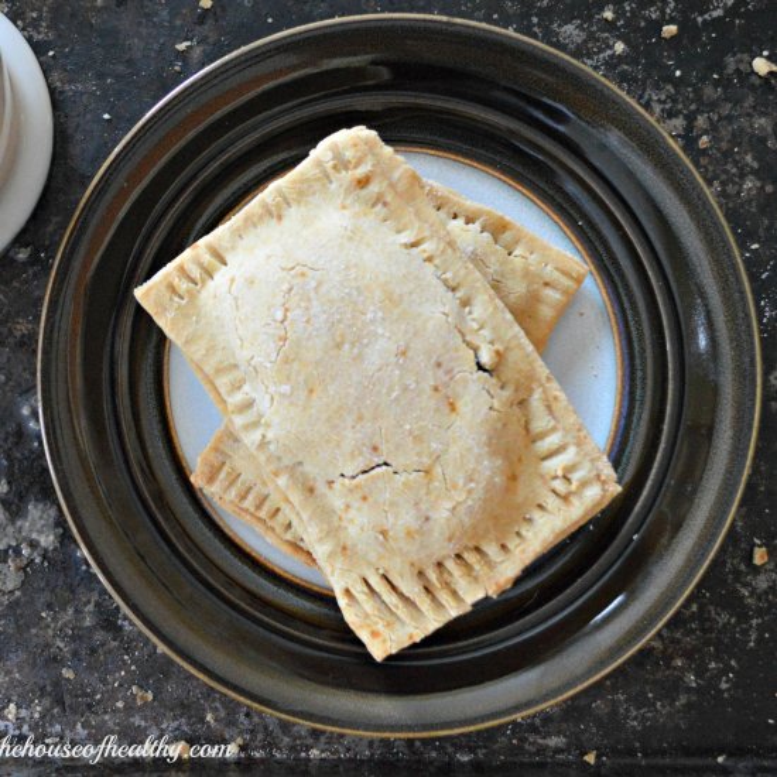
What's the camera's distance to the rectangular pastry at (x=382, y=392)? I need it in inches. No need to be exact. 15 in
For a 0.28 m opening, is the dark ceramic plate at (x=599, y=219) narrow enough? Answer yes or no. yes
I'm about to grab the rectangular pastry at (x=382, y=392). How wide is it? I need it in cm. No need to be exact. 8 cm
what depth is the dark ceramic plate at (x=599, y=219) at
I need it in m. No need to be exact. 0.42 m
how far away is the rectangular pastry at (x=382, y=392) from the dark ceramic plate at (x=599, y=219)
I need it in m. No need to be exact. 0.10 m
